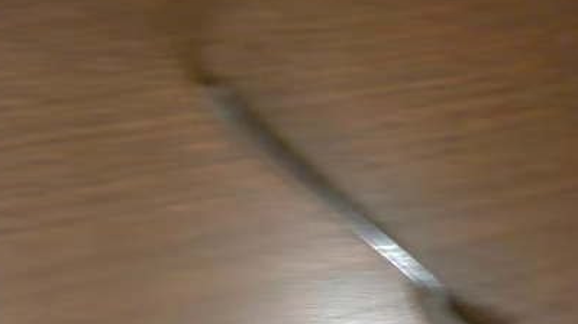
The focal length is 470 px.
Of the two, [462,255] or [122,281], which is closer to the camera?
[122,281]

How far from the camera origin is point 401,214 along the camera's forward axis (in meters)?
0.19

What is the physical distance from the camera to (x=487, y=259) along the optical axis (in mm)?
202

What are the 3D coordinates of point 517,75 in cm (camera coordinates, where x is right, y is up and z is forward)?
(8.7, 3.2, 18.7)

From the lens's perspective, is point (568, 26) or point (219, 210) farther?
point (568, 26)

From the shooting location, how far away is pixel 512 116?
0.19 m

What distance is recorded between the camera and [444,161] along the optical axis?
0.612 feet

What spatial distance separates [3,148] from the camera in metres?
0.14

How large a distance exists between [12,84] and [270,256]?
0.10 m

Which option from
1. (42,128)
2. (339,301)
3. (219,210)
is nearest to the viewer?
(42,128)

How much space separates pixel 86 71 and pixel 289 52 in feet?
0.22

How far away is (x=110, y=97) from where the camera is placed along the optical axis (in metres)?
0.15

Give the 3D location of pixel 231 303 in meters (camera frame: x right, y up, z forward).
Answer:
(-0.022, -0.054, 0.176)

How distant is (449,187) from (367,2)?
0.08 metres

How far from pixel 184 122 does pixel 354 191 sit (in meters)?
0.07

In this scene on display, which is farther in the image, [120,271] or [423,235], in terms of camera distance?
[423,235]

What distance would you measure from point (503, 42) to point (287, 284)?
4.78 inches

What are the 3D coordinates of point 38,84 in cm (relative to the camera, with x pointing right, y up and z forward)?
(-7.9, 2.4, 14.4)

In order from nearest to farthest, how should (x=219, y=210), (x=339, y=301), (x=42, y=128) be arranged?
(x=42, y=128) < (x=219, y=210) < (x=339, y=301)

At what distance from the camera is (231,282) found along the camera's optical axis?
0.17 m

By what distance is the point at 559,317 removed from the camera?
22.1cm

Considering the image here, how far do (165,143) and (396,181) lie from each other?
3.44 inches

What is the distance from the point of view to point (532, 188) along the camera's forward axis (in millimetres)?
200
